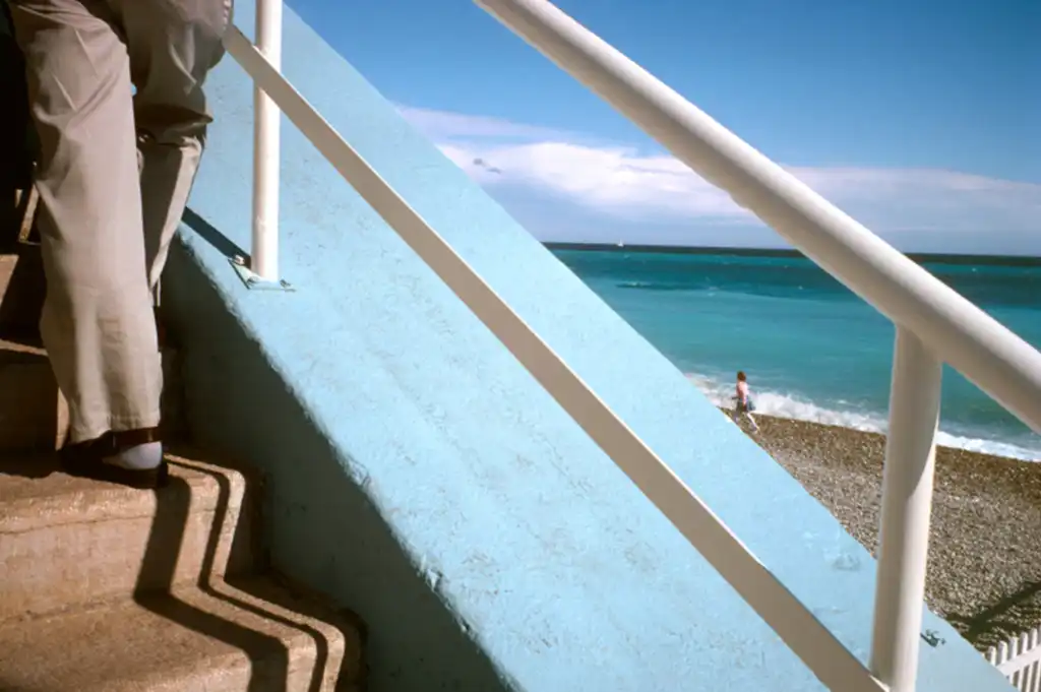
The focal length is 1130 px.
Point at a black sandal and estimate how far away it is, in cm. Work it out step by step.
Pixel: (111, 447)
Endpoints: (58, 454), (168, 465)
Size in pixels = sqrt((168 - 58)^2 + (465 - 454)^2) = 111 px
Real size: about 18.0 cm
Depth = focal length * real size / size in pixels = 1130 * 18.0 / 111 = 183.2 cm
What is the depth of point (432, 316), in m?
2.25
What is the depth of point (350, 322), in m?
2.14
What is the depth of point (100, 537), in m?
1.81
